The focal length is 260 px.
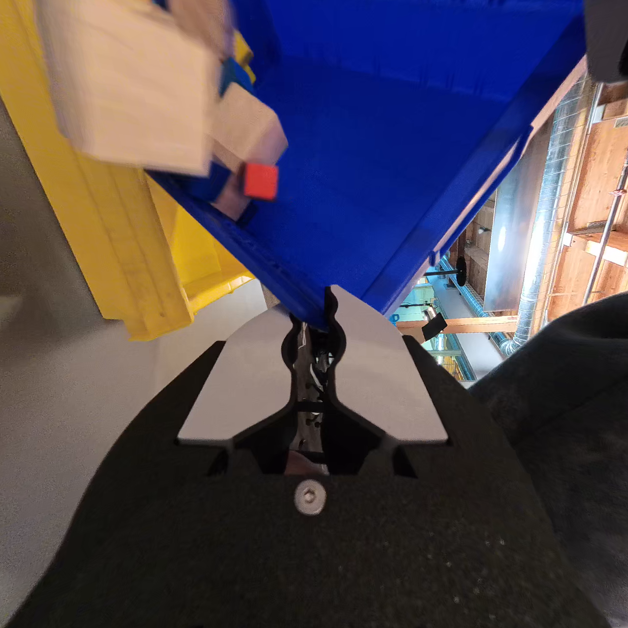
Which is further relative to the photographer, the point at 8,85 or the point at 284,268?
the point at 8,85

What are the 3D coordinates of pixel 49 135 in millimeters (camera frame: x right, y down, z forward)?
(-180, -121, 179)

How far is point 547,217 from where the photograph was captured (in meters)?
2.908

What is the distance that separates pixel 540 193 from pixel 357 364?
3.958m

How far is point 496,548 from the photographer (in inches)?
1.69

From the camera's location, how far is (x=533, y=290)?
326.0 centimetres

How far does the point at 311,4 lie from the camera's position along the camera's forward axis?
8.81 inches

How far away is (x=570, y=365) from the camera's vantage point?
14.5cm

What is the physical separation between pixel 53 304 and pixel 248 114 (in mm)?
196

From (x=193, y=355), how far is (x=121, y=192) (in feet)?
0.673

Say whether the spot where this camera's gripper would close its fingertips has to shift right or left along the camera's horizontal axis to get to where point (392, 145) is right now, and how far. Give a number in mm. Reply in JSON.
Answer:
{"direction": "right", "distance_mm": 63}

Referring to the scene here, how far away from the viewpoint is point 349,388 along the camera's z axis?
0.075m

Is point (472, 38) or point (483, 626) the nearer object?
point (483, 626)

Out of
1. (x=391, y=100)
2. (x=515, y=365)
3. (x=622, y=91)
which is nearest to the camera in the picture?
(x=391, y=100)

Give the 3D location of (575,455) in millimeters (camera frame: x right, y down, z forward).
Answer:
(126, 68, 127)

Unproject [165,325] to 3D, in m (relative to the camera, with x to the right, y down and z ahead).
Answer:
(-0.125, 0.010, 0.221)

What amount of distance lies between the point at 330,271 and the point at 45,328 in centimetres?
21.0

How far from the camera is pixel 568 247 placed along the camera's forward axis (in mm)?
3321

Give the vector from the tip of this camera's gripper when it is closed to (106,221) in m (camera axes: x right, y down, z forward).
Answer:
(-0.151, -0.058, 0.050)

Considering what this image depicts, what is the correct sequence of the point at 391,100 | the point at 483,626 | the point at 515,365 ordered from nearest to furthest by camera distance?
the point at 483,626, the point at 391,100, the point at 515,365

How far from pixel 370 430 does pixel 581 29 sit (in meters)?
0.216

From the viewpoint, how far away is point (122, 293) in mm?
213

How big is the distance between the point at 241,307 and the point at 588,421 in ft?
1.372

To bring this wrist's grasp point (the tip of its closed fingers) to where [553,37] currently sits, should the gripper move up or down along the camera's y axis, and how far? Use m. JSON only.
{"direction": "up", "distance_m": 0.141}

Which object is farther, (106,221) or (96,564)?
(106,221)

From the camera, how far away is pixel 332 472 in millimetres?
185

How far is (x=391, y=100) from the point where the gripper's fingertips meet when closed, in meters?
0.195
